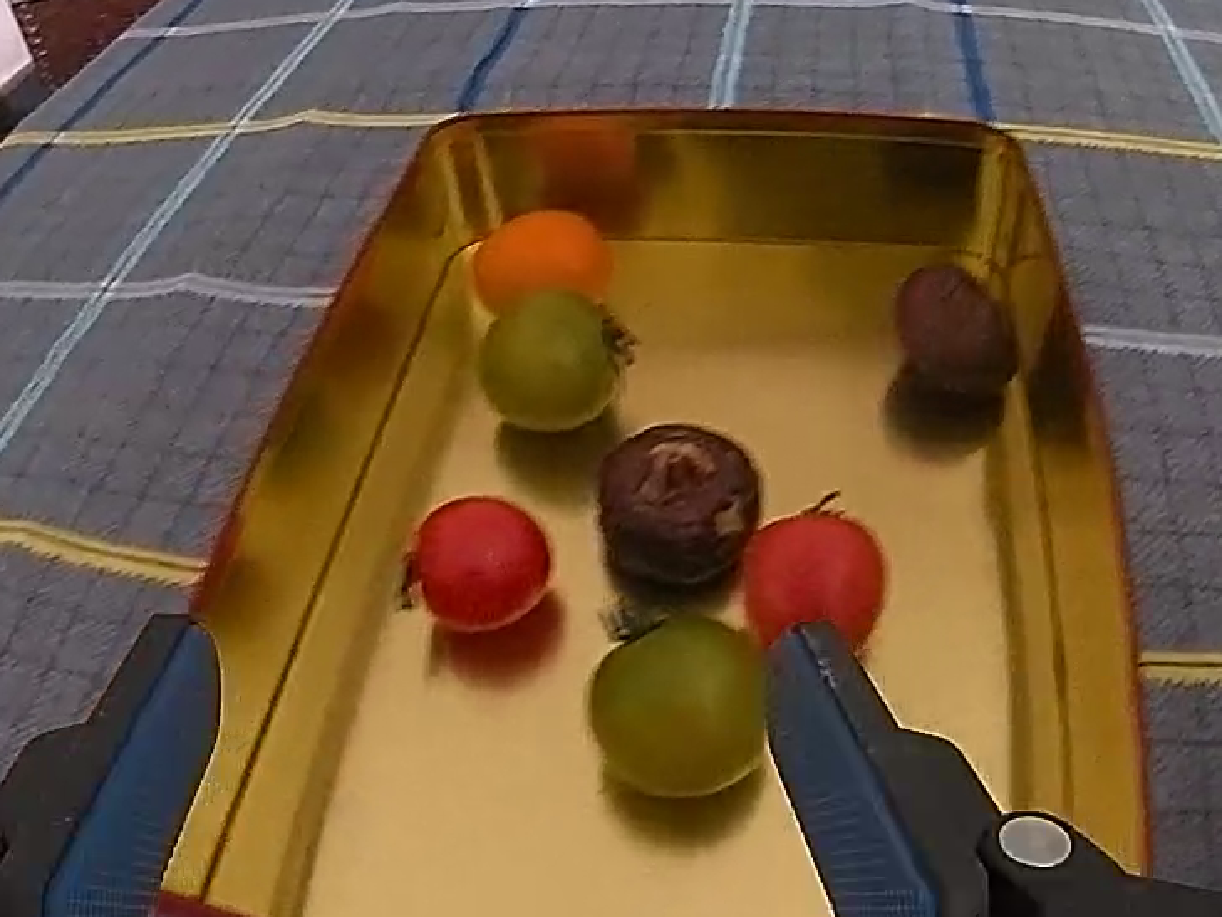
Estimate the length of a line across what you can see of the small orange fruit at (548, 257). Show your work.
Physical size ≈ 3.9 cm
Endpoints: (472, 264), (610, 253)
Size in pixels = sqrt((610 - 472)^2 + (264 - 253)^2) = 138 px
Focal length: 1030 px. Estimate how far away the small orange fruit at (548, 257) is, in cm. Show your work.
Depth = focal length * physical size / size in pixels = 1030 * 3.9 / 138 = 29.1 cm
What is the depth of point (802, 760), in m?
0.100
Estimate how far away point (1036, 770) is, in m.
0.181
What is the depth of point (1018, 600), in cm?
21.0
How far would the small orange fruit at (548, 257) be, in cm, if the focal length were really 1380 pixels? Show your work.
Depth = focal length * physical size / size in pixels = 1380 * 3.9 / 138 = 39.0 cm
